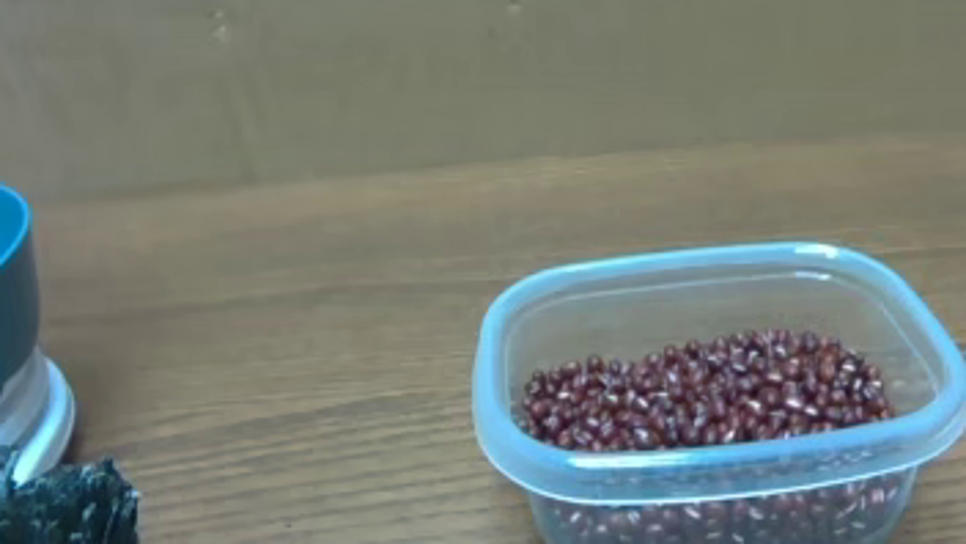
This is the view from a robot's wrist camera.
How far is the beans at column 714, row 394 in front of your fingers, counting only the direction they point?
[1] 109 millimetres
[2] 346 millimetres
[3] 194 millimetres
3

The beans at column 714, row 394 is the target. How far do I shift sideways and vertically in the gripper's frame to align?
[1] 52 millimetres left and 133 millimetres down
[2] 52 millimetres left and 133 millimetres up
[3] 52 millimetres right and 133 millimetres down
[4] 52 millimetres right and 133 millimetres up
3

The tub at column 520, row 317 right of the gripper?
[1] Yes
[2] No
2

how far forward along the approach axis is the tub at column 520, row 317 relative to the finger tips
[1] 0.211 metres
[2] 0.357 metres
1

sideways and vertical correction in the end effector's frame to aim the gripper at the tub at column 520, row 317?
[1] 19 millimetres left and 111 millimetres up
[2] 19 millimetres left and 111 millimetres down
2

